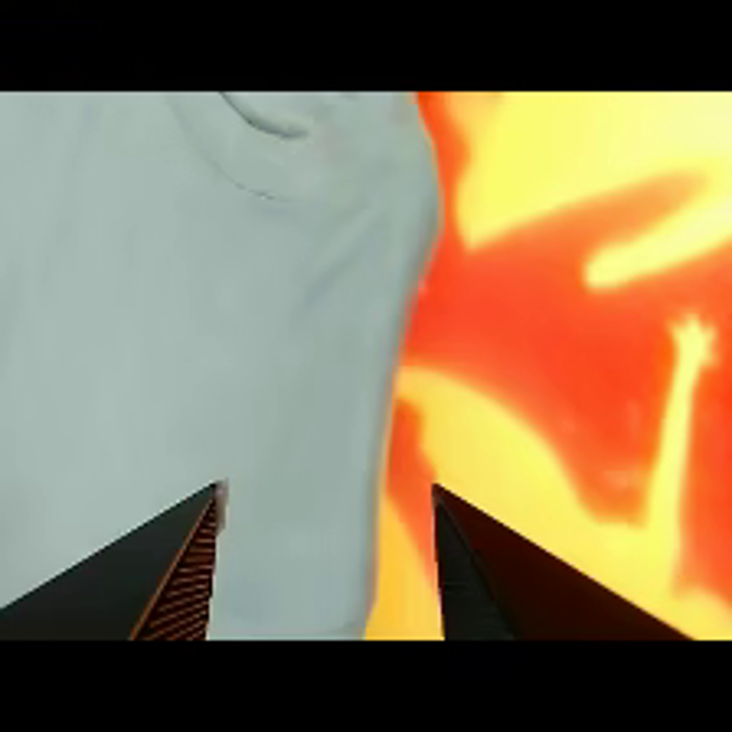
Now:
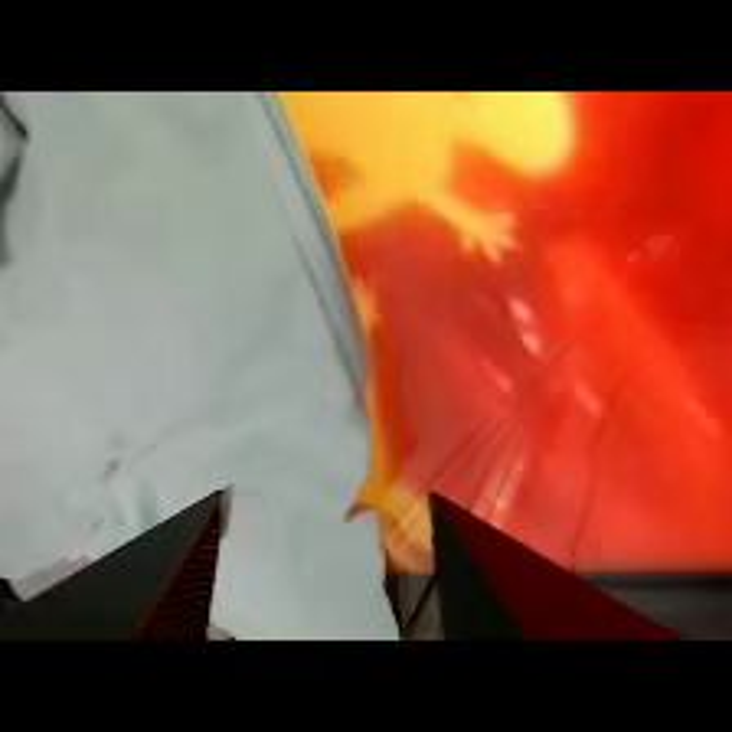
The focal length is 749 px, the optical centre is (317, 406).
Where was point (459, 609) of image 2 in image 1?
on the gripper
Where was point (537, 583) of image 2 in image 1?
on the gripper
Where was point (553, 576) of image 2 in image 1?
on the gripper
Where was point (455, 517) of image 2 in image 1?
on the gripper
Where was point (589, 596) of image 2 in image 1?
on the gripper
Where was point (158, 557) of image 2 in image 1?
on the gripper
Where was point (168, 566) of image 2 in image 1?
on the gripper
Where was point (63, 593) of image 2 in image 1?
on the gripper
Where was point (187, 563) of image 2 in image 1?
on the gripper
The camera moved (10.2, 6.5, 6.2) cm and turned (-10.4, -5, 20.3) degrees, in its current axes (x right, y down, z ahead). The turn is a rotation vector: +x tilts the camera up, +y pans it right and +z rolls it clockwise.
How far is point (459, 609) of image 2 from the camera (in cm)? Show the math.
In image 1: it moves with the camera, so can't triangulate
Estimated depth ~ 14.1 cm
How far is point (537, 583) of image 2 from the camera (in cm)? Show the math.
In image 1: it moves with the camera, so can't triangulate
Estimated depth ~ 11.9 cm
